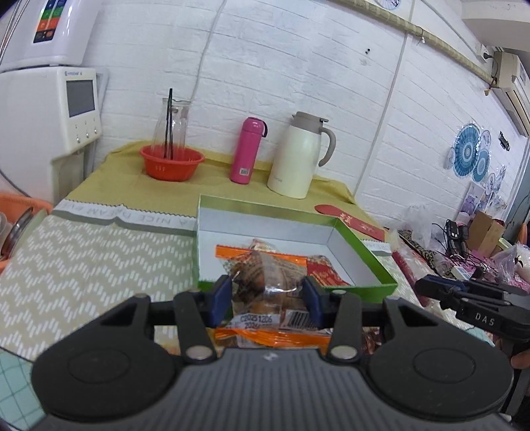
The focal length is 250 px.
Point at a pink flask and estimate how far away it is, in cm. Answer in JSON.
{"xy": [254, 127], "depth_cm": 67.6}
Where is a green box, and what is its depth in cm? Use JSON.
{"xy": [225, 222], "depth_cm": 43.3}
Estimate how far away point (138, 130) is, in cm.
64.5
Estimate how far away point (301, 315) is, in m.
0.136
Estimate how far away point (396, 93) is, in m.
0.786
